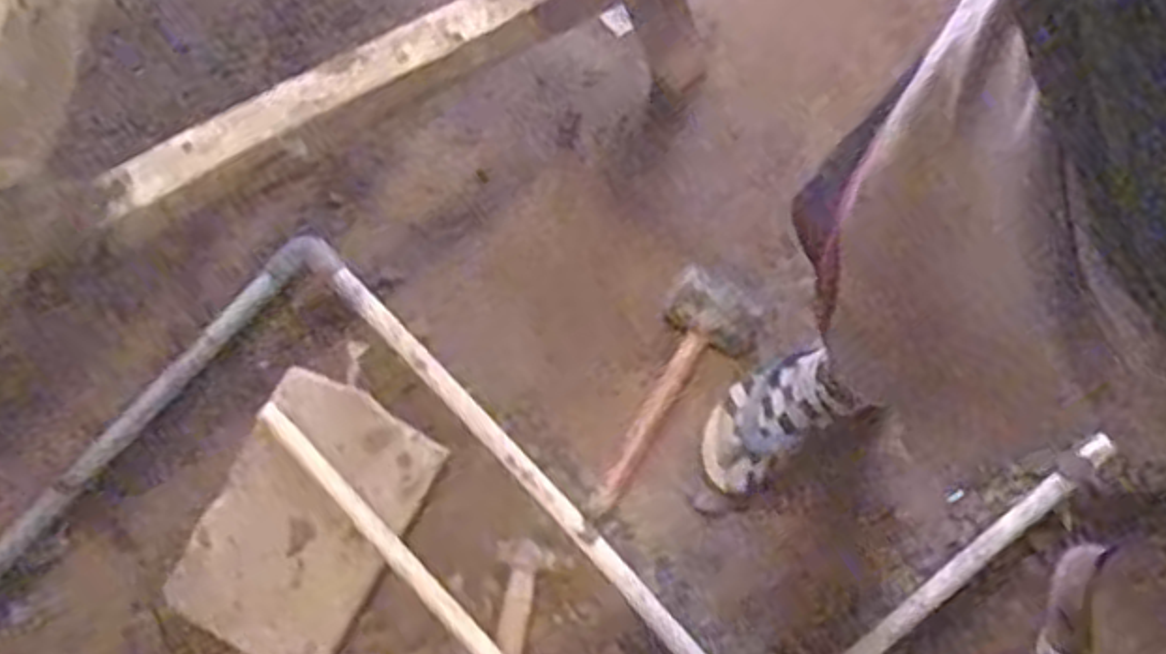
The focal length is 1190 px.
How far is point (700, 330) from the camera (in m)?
1.338
